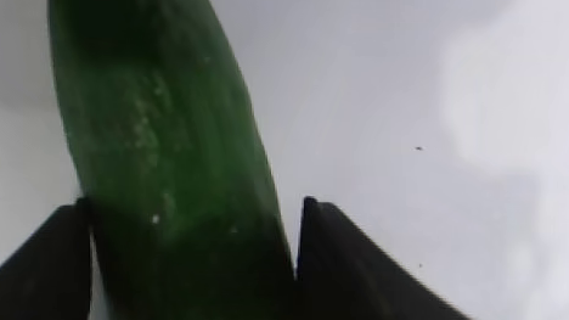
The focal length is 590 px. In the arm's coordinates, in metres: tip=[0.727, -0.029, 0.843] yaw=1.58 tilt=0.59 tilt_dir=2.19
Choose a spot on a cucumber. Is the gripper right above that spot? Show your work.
Cucumber: at (159, 173)
Going straight down, the gripper lands at: (192, 238)
Offset right in the image ~ -0.013 m
Offset up in the image ~ 0.017 m
Image right, in the arm's axes = (cos(yaw), sin(yaw)) = (cos(1.58), sin(1.58)) = (-0.009, 1.000)
Image up, in the arm's axes = (-sin(yaw), cos(yaw)) = (-1.000, -0.009)
Move = offset right * image right + offset up * image up = -0.013 * (-0.009, 1.000) + 0.017 * (-1.000, -0.009) = (-0.017, -0.013) m
Goal = tip + move = (0.727, -0.029) + (-0.017, -0.013) = (0.710, -0.042) m
Length of the move = sqrt((-0.017)**2 + (-0.013)**2) = 0.021 m
Lined up (within 0.02 m)? 0.021 >= 0.02, so no
